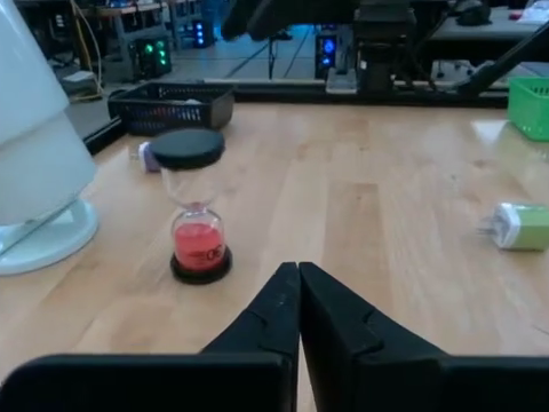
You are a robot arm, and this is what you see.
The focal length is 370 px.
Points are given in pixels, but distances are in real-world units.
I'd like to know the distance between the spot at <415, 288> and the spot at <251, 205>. 0.161 metres
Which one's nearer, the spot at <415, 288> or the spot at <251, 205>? the spot at <415, 288>
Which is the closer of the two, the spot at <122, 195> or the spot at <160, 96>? the spot at <122, 195>
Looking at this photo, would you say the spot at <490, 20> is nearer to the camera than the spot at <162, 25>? yes
